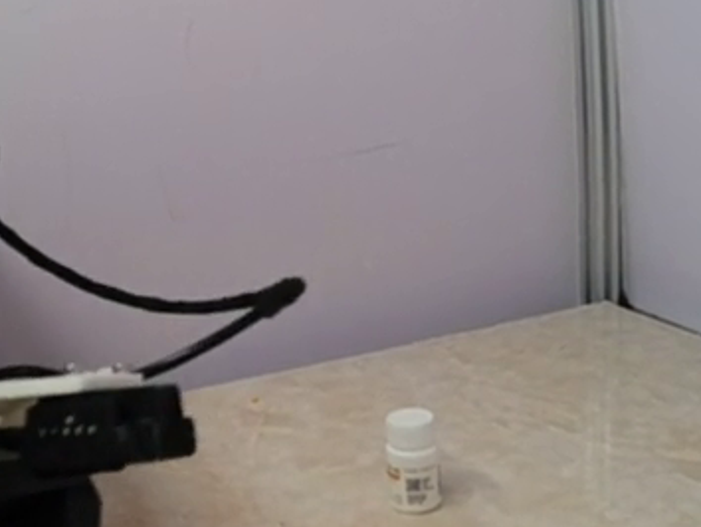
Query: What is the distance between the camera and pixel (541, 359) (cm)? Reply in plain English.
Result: Roughly 86.7 cm from the viewpoint.
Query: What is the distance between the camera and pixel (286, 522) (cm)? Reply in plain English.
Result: Roughly 61.2 cm from the viewpoint.
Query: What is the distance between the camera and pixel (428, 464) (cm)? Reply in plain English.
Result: Roughly 60.9 cm from the viewpoint.
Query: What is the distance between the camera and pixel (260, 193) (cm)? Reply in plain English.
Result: Roughly 89.2 cm from the viewpoint.
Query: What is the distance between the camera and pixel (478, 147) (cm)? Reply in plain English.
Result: Roughly 98.0 cm from the viewpoint.
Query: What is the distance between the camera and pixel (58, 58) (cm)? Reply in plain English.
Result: Roughly 79.2 cm from the viewpoint.
